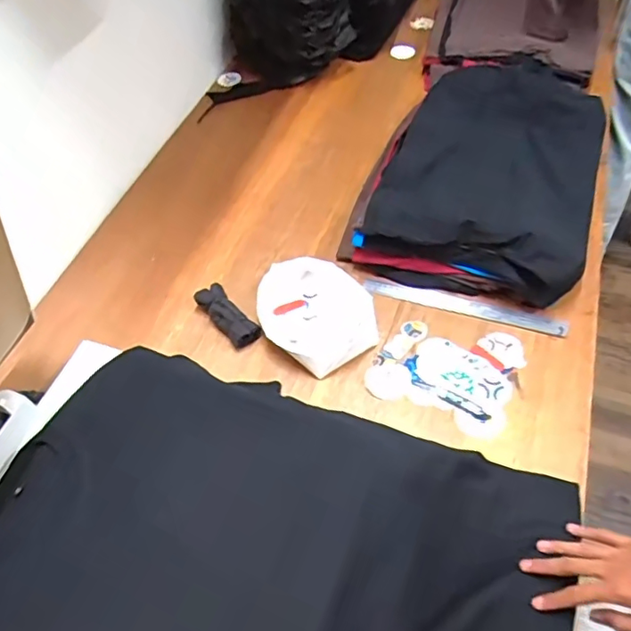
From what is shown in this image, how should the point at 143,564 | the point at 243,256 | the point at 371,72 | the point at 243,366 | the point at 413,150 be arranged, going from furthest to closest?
the point at 371,72 → the point at 413,150 → the point at 243,256 → the point at 243,366 → the point at 143,564

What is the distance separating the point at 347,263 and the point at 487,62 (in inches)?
23.86

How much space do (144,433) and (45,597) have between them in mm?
208

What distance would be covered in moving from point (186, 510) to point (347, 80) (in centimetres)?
97.0

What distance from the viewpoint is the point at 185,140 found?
118.8 cm

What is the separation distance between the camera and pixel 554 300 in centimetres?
85.6

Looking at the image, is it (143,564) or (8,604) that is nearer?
(8,604)

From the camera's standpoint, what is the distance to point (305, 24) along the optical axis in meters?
1.135

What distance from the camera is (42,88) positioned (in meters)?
1.076

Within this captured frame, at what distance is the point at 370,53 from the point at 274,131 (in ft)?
1.185

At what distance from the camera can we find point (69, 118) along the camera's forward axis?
1.114 metres

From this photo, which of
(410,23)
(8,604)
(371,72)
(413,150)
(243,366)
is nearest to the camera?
(8,604)

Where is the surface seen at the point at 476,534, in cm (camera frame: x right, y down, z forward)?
(19.6, 26.7, 66.9)

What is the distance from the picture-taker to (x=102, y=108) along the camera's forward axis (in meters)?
1.150

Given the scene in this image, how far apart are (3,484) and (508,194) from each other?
944mm

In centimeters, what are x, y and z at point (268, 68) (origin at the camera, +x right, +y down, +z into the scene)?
(-11.0, -58.3, 129.3)

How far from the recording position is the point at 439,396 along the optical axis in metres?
0.795

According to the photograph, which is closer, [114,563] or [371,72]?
[114,563]

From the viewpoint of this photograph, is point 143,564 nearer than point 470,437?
Yes

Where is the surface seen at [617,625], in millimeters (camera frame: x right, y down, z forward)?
(324, 333, 589)

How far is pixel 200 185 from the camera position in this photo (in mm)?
1104

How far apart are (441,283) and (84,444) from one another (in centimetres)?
58.2

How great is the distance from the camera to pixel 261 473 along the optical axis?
0.710m
